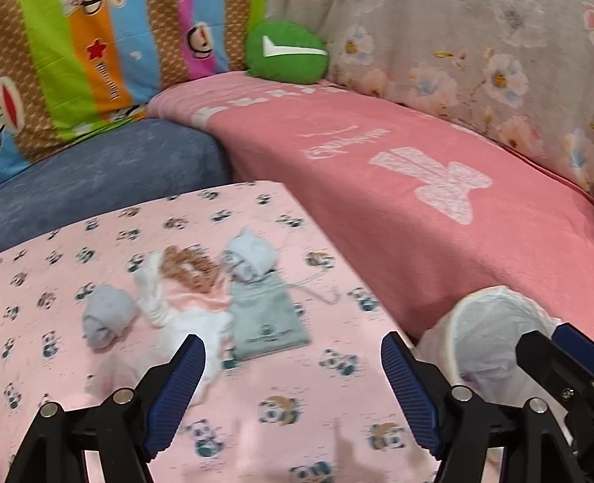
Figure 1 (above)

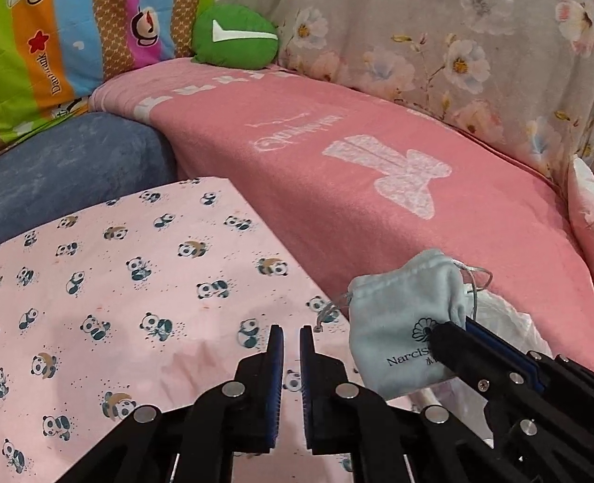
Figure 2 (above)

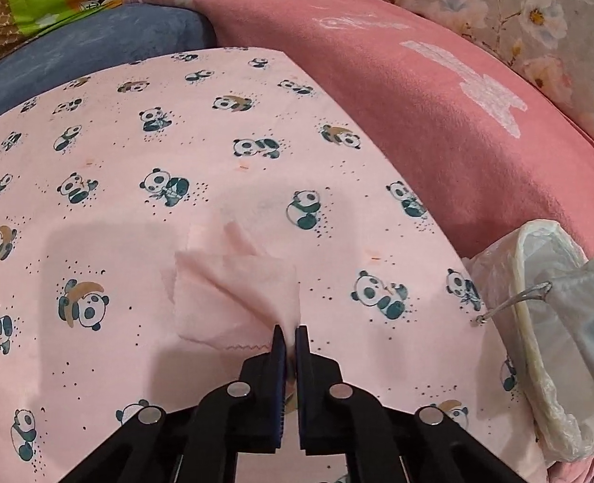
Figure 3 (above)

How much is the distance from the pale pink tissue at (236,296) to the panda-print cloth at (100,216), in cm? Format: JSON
{"result_cm": 10.6}

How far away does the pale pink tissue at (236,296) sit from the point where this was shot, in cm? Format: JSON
{"result_cm": 13.3}

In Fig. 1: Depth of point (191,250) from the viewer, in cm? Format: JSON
{"result_cm": 33.4}

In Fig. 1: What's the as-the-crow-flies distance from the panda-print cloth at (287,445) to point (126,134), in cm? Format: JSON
{"result_cm": 90.1}

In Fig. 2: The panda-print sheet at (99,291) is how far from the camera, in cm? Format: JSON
{"result_cm": 26.5}

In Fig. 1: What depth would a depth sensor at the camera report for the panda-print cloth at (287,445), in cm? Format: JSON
{"result_cm": 19.8}

